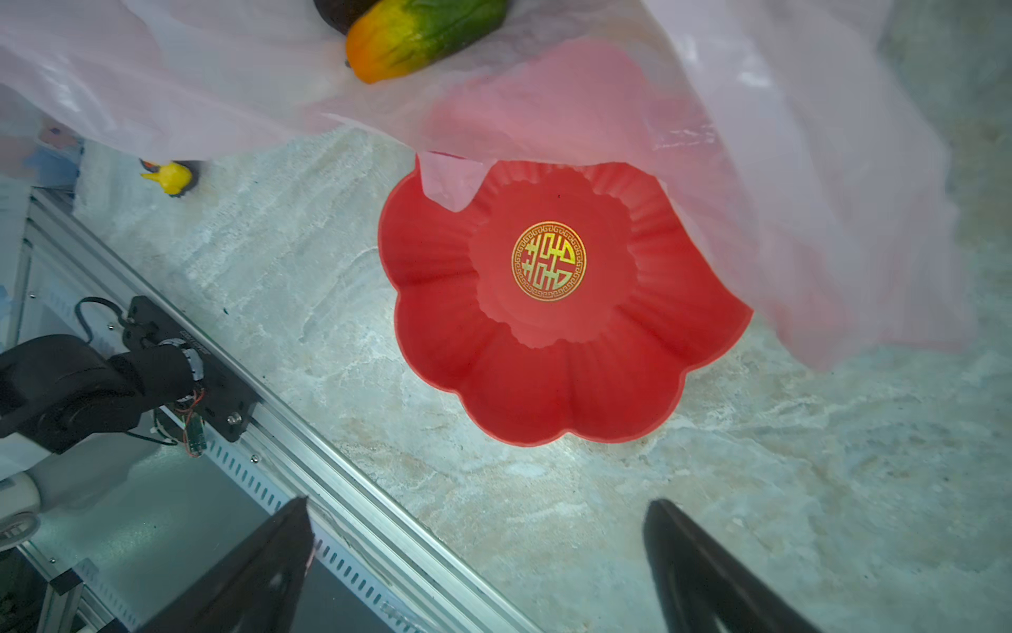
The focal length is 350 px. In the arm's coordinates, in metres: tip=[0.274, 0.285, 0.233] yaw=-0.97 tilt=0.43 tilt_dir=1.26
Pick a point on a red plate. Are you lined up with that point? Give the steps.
Red plate: at (547, 384)
Where the gripper would land: (545, 346)
Gap right in the image ≈ 0.004 m
Gap up in the image ≈ -0.028 m
Image right, in the arm's axes = (cos(yaw), sin(yaw)) = (cos(-0.97), sin(-0.97)) = (0.565, -0.825)
Image up, in the arm's axes = (-sin(yaw), cos(yaw)) = (0.825, 0.565)
Move = gap right × image right + gap up × image up = 0.004 × (0.565, -0.825) + (-0.028) × (0.825, 0.565) = (-0.021, -0.019) m
New position = tip + move = (0.274, 0.285) + (-0.021, -0.019) = (0.253, 0.266) m
Distance to move = √((-0.021)² + (-0.019)²) = 0.028 m
Lined up (within 0.02 m)? 0.028 ≥ 0.02, so no
